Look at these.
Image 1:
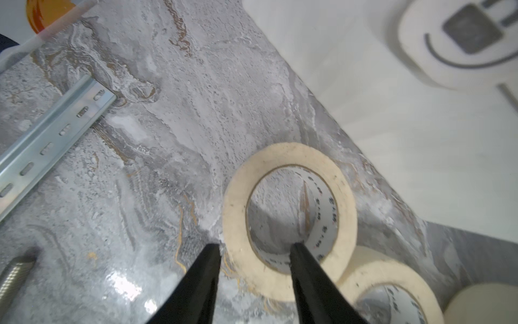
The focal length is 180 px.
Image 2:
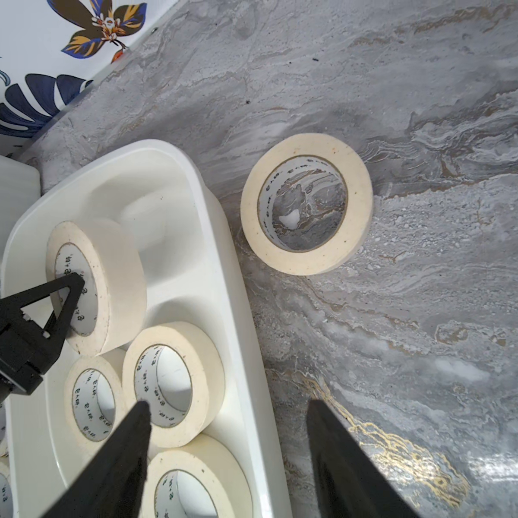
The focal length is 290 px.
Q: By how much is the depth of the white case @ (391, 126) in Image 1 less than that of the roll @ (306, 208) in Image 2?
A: 14.4 centimeters
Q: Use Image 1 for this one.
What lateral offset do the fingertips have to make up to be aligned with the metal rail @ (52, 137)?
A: 17.2 centimeters to the left
